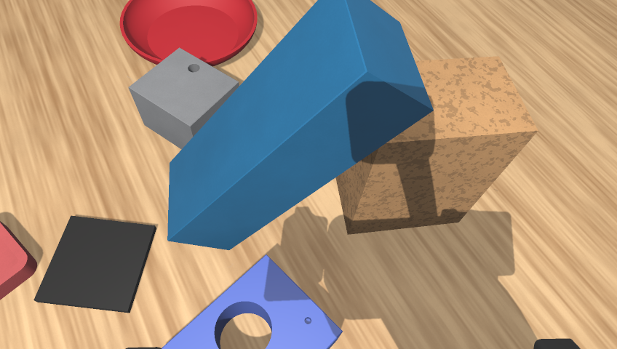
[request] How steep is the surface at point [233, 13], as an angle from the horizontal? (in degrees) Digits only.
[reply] 35
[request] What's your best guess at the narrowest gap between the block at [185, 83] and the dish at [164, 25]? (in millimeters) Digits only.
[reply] 5
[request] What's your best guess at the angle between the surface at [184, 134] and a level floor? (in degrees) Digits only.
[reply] 90
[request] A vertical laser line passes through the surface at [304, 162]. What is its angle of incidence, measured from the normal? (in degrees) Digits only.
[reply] 90
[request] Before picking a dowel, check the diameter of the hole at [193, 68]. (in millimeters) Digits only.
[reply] 9
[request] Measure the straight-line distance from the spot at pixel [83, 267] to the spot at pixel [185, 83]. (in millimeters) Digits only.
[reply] 147
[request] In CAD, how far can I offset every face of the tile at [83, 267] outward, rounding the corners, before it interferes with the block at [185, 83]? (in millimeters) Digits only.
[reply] 63
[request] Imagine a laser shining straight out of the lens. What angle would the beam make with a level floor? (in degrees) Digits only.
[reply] 58
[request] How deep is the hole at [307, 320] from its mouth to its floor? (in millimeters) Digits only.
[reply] 4
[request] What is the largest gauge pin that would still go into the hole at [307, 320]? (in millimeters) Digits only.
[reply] 4
